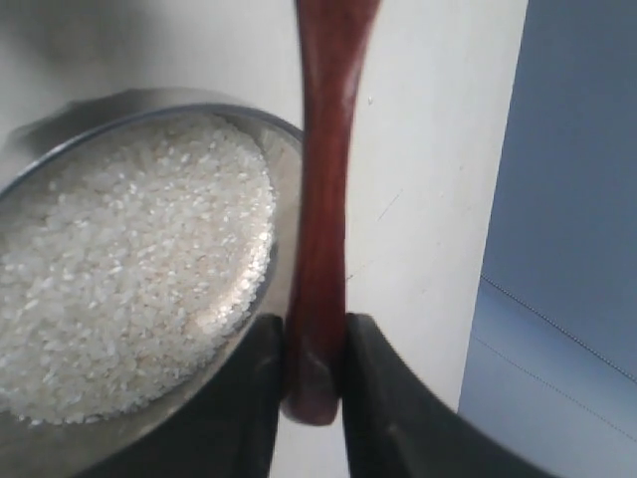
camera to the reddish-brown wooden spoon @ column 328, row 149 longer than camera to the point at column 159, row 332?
No.
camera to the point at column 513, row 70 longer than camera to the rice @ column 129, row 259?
Yes.
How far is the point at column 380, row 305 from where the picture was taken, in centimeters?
38.5 cm.
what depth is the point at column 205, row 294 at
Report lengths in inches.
7.7 in.
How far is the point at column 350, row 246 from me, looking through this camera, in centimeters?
32.0 cm.
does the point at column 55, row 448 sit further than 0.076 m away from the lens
Yes.
